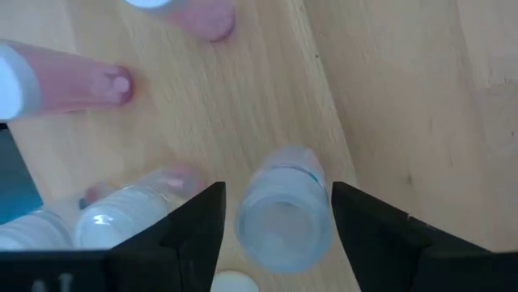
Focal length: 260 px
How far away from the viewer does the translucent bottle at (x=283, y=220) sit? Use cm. Roughly 8.6 cm from the viewpoint.
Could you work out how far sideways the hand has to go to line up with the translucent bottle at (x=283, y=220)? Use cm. 0.2 cm left, approximately.
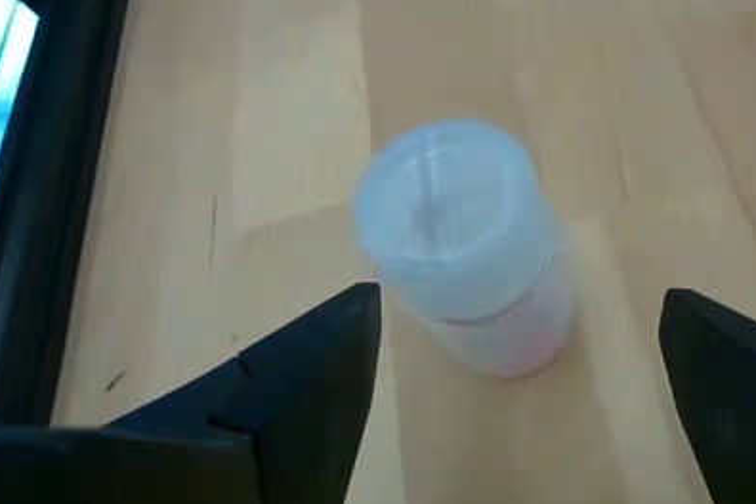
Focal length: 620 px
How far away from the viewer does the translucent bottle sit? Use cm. Roughly 10.2 cm from the viewpoint.
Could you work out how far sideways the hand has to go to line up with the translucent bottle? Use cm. 1.2 cm left, approximately.
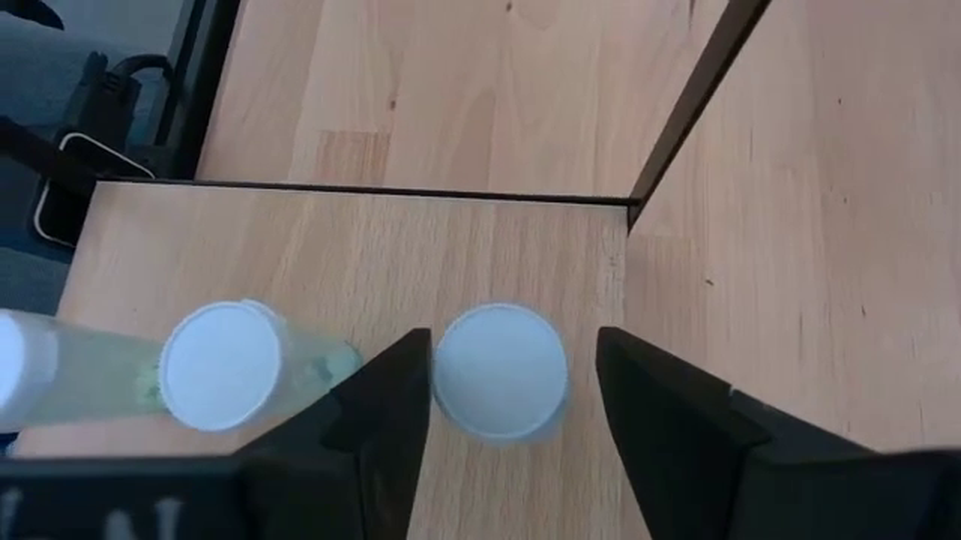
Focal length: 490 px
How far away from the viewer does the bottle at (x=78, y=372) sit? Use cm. Roughly 11.6 cm from the viewpoint.
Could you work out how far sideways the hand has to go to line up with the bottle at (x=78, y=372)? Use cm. 10.7 cm left, approximately.
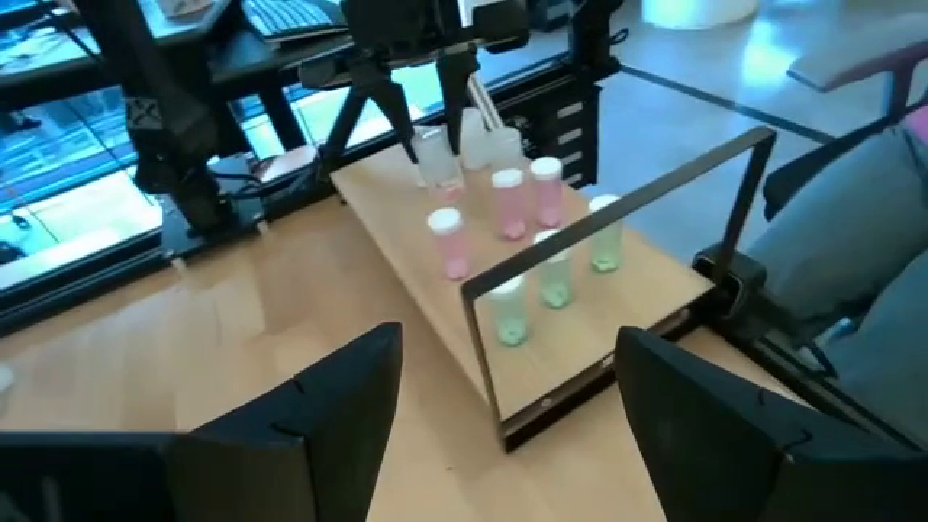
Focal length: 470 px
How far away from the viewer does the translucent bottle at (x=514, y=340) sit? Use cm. Roughly 35.2 cm from the viewpoint.
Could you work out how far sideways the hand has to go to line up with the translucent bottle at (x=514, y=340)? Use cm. 2.3 cm right, approximately.
